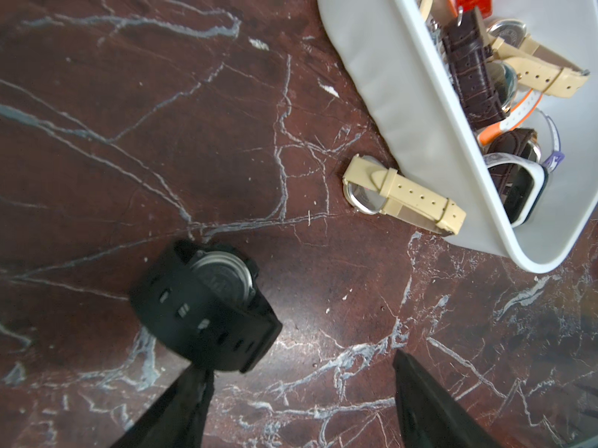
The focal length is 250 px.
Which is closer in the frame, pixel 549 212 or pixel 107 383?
pixel 107 383

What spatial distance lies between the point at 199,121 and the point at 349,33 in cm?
9.5

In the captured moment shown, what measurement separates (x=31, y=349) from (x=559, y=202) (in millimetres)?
334

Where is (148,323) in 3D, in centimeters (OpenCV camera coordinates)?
(-4.5, 2.8, 7.6)

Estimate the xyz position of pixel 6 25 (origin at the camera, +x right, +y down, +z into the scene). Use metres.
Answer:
(-0.120, -0.076, 0.105)

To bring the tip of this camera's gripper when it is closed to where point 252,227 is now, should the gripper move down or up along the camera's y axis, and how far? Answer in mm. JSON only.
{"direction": "up", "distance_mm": 48}

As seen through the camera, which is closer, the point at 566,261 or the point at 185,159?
the point at 185,159

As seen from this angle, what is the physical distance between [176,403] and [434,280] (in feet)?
0.667

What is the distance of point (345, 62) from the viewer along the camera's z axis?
6.16 inches

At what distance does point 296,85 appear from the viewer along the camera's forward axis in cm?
15.4

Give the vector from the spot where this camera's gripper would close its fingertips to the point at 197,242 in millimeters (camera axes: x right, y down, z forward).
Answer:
(-56, -41, 41)

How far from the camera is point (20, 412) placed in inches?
4.42

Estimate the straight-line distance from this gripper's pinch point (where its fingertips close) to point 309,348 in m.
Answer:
0.076

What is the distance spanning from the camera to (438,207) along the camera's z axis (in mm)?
145

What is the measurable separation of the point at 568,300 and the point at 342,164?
0.358 m

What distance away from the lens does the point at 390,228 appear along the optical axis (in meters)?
0.189

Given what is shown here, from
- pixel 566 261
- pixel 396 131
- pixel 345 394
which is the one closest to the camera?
pixel 396 131

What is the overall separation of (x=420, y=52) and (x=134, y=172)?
14.3 centimetres

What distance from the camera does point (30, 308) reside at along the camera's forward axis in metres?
0.112

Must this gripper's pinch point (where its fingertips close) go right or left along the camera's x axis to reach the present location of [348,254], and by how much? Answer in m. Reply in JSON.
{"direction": "right", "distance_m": 0.033}

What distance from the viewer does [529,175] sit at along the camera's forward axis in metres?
0.167

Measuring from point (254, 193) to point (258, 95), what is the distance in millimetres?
53

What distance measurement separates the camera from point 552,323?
29.2 cm

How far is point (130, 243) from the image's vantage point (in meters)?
0.125

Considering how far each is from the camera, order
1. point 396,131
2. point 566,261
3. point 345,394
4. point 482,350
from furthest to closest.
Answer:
point 566,261 > point 482,350 > point 345,394 > point 396,131

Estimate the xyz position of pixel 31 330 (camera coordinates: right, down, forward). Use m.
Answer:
(-0.118, 0.044, 0.112)

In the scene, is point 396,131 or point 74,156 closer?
point 74,156
